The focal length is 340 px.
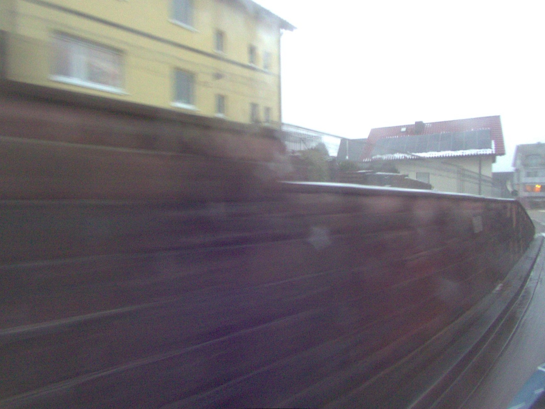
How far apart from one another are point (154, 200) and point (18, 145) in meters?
0.58

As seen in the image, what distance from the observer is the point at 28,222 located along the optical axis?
136cm

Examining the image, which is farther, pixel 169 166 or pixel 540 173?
pixel 540 173

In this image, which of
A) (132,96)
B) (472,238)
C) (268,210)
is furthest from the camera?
(472,238)

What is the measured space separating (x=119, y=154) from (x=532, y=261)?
9.92 m

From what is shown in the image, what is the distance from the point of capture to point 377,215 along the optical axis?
2961 millimetres

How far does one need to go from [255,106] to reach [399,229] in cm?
180

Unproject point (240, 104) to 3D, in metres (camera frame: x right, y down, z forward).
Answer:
(-0.21, -0.62, 2.18)

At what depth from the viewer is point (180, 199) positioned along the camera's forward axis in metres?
1.78

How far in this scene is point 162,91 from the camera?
2014mm

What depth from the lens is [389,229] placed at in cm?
307

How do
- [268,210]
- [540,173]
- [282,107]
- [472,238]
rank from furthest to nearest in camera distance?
1. [540,173]
2. [472,238]
3. [282,107]
4. [268,210]

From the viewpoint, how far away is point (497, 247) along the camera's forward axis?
5.91 meters

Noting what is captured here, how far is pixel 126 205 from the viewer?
162 cm

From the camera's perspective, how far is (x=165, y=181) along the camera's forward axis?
173 cm

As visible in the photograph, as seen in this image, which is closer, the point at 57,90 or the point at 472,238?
the point at 57,90

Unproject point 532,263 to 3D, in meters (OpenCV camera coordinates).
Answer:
(6.14, 1.34, 7.90)

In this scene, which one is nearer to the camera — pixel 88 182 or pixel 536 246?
pixel 88 182

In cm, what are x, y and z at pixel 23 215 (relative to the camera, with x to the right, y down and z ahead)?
(-98, 4, 135)

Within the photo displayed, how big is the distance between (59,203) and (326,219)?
1.68 meters

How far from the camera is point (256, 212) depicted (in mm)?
2062

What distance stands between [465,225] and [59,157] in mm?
4568

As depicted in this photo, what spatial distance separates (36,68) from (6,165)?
0.59m
